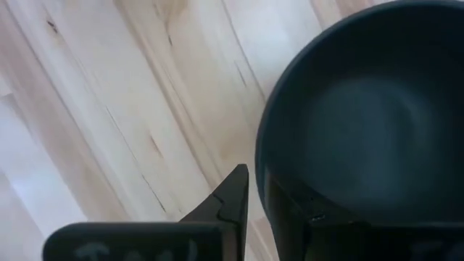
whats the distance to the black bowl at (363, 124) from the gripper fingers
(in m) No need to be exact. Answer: About 0.11 m.
